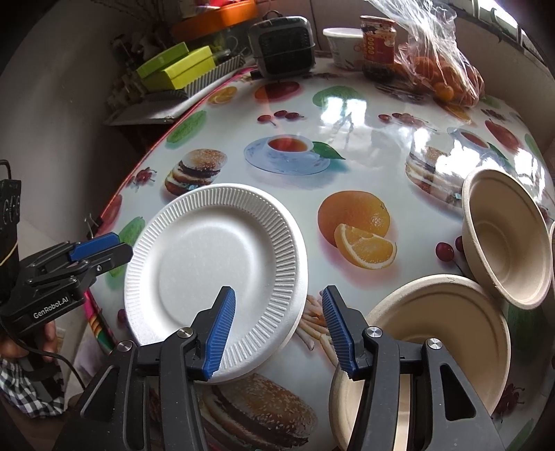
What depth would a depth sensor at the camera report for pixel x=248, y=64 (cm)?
49
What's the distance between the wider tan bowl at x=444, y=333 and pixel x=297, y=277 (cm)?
12
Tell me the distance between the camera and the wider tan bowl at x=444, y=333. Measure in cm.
11
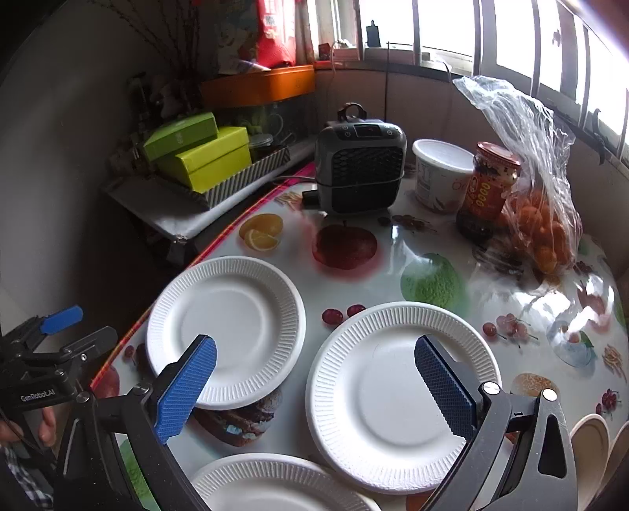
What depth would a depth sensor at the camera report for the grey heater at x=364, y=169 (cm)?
27
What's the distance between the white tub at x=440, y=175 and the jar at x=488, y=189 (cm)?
8
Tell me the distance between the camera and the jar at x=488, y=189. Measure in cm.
24
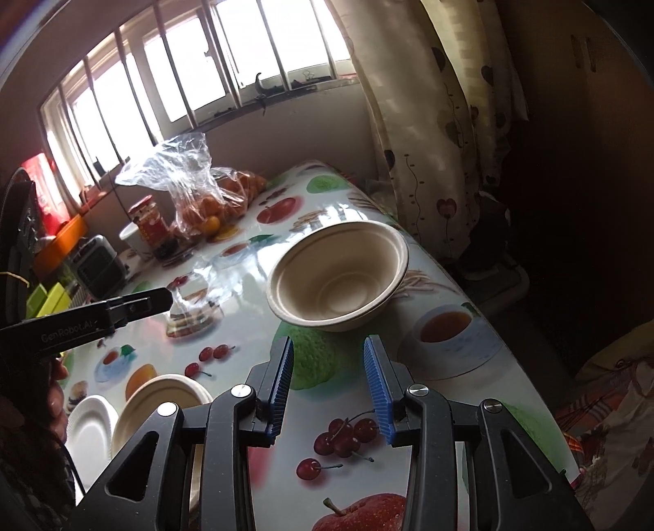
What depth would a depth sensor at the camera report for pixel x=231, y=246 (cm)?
41
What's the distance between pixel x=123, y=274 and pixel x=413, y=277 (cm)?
61
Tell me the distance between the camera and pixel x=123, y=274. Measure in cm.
45
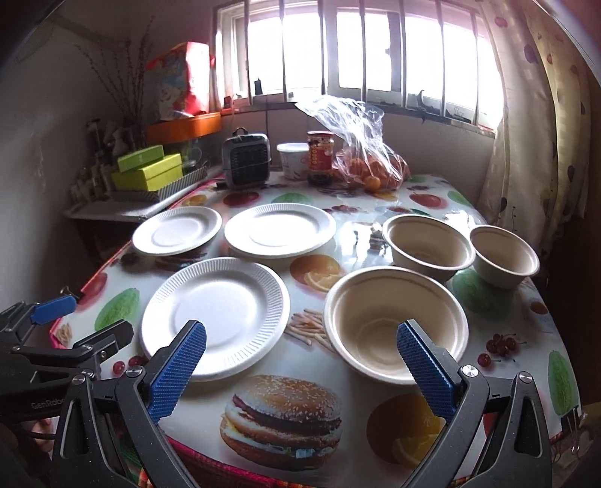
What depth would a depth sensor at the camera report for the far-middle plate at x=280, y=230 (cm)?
37
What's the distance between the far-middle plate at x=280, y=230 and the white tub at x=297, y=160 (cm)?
28
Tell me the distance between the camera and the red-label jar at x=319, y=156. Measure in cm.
51
